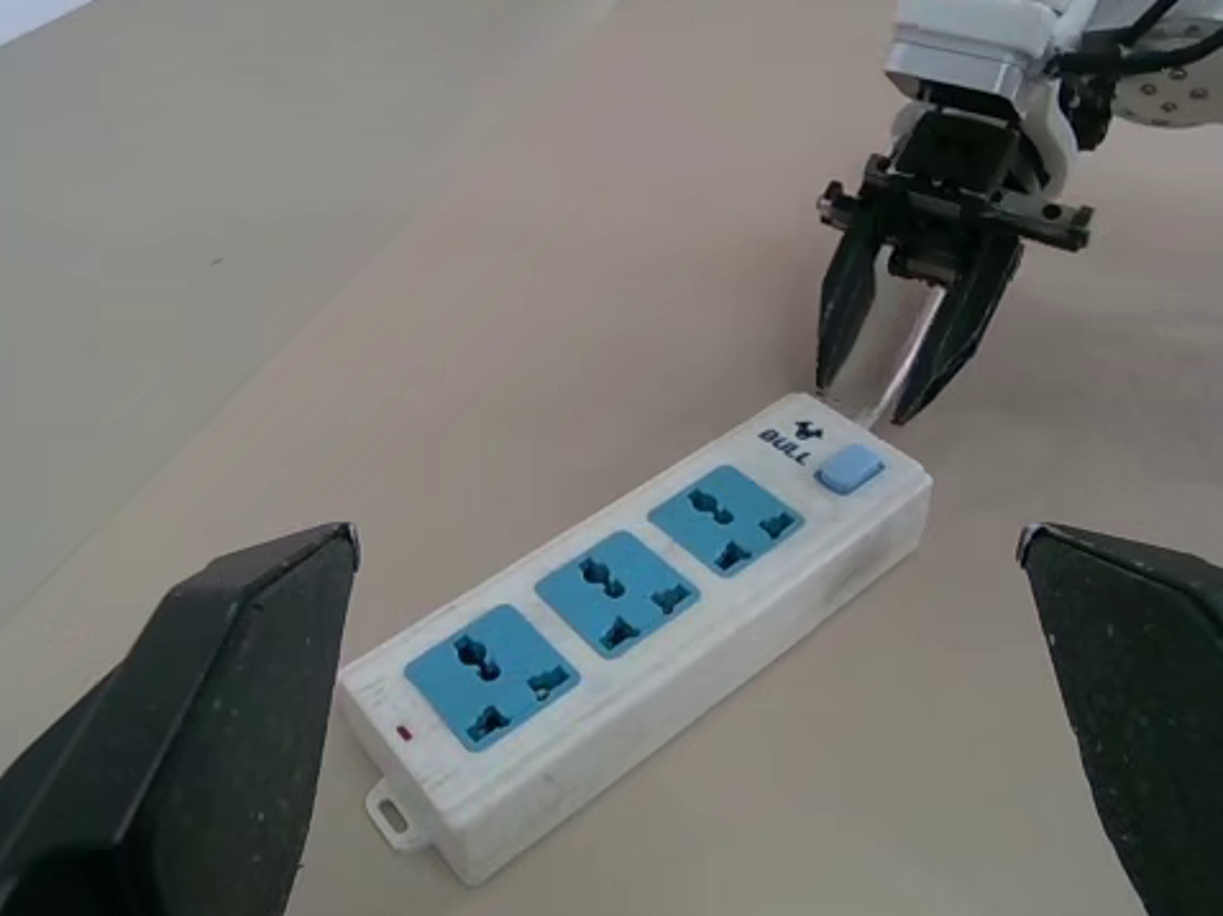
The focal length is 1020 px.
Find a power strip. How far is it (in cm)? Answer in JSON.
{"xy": [543, 684], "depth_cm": 26.8}
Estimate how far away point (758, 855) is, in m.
0.256
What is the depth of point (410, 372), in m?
0.418
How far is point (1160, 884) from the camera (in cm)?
8.0
